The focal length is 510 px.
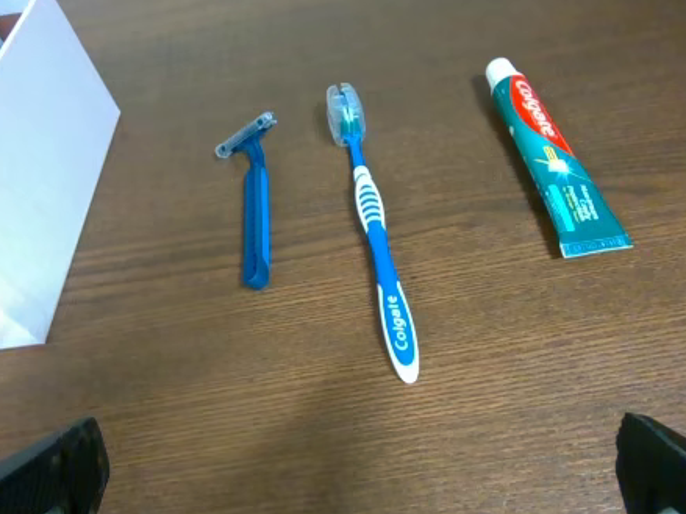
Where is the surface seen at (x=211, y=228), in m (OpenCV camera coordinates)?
(-0.075, -0.016, 0.290)

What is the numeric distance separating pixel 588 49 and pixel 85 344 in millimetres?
362

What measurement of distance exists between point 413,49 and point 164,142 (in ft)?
0.62

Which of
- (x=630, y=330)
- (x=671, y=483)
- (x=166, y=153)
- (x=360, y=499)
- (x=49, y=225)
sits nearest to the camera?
(x=671, y=483)

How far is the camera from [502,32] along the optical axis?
369 millimetres

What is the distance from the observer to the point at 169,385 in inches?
9.23

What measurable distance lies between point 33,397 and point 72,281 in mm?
67

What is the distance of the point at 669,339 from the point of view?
21.3 cm

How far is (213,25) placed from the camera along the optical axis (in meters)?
0.44

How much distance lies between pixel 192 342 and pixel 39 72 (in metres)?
0.17

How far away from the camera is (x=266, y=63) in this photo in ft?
1.27

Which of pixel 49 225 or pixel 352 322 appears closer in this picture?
pixel 352 322

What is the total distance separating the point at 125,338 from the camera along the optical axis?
9.98 inches

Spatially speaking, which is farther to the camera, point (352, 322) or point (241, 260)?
point (241, 260)

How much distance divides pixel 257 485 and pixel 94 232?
184 millimetres

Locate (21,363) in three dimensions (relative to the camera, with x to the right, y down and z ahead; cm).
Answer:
(-16.1, 5.3, 25.3)

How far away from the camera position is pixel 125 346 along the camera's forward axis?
25.0 centimetres

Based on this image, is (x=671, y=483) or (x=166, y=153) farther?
(x=166, y=153)

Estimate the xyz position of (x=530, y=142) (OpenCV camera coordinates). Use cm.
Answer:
(10.2, -6.2, 27.5)

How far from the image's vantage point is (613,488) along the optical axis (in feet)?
0.60

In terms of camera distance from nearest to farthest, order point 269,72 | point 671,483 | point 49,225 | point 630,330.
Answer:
point 671,483 → point 630,330 → point 49,225 → point 269,72

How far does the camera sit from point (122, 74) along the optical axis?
1.337 feet

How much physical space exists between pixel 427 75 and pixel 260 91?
11.9 centimetres
